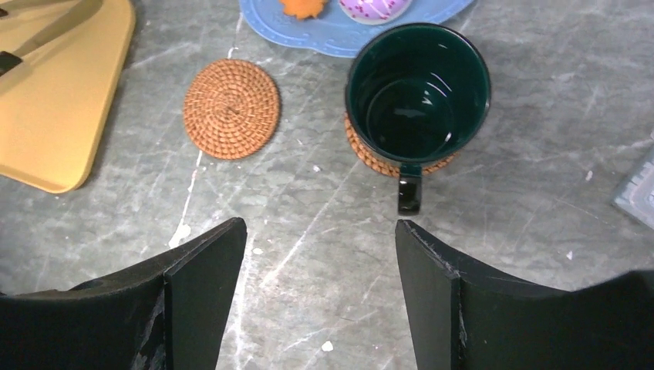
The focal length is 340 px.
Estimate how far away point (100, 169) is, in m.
0.348
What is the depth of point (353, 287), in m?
0.298
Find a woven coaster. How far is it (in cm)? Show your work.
Pixel: (232, 95)
Endpoints: (231, 59), (231, 159)
Size in pixels = 159 − 59 = 100 px
Actual size ≈ 9.7 cm
Depth = focal length × actual size ÷ size in pixels = 340 × 9.7 ÷ 100 = 33.0 cm
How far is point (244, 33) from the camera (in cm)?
32.8
